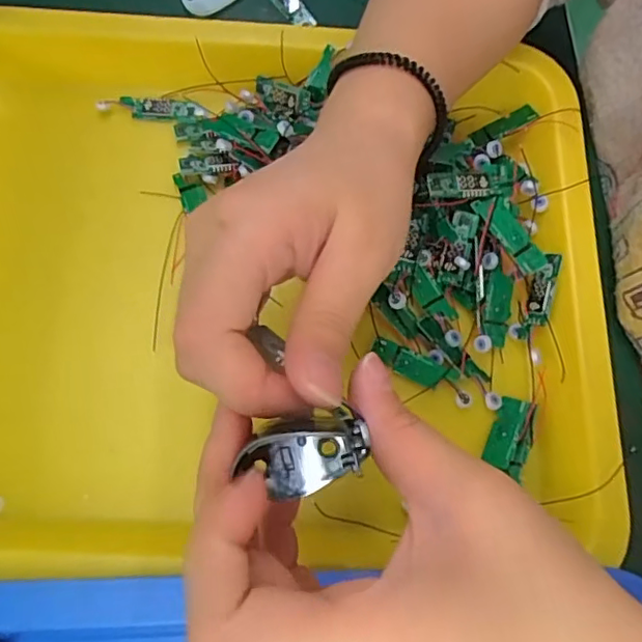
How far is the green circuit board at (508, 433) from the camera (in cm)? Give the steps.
Endpoints: (529, 401), (505, 474)
Actual size ≈ 3.5 cm
Size in the image = √((529 − 505)² + (474 − 401)²) = 77 px
Focal length ≈ 590 px
Depth = focal length × actual size / size in the image = 590 × 3.5 / 77 = 26.8 cm
